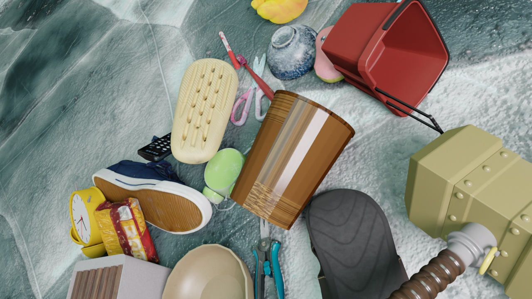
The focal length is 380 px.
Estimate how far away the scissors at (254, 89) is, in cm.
73.8
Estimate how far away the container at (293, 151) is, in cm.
55.8
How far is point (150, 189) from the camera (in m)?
0.650
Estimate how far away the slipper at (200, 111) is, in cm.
72.7
